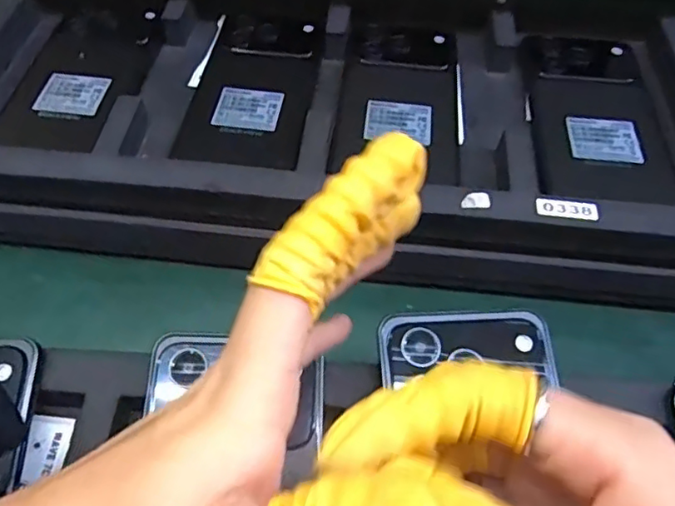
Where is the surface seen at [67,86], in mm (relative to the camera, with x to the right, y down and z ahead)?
(-176, -108, 370)

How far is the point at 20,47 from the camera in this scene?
0.397 m

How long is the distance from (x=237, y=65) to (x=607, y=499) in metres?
0.337

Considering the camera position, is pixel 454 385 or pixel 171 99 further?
pixel 171 99

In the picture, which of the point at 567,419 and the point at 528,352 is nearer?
the point at 567,419

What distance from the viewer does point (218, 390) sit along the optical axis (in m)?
0.142

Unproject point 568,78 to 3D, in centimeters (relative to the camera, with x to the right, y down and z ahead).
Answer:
(15.5, -11.7, 39.4)

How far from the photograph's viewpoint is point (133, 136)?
354 mm

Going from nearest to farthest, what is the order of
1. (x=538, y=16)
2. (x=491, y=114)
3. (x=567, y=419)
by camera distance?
1. (x=567, y=419)
2. (x=491, y=114)
3. (x=538, y=16)

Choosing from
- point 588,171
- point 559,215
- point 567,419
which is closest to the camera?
point 567,419

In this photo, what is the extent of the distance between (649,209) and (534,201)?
0.060 m

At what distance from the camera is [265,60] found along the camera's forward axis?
15.49 inches

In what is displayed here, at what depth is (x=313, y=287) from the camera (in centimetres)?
14.6

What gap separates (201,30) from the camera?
0.424 metres

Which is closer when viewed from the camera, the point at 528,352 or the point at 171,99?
the point at 528,352

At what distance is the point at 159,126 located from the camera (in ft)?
1.224

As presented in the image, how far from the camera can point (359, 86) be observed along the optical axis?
38.0 cm

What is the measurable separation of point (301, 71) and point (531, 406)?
30.8 cm

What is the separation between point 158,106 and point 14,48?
114mm

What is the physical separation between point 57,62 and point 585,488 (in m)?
0.389

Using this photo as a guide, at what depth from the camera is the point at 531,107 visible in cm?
38.2

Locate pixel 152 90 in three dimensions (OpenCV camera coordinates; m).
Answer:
(-0.126, -0.111, 0.389)

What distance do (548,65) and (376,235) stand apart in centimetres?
28.0
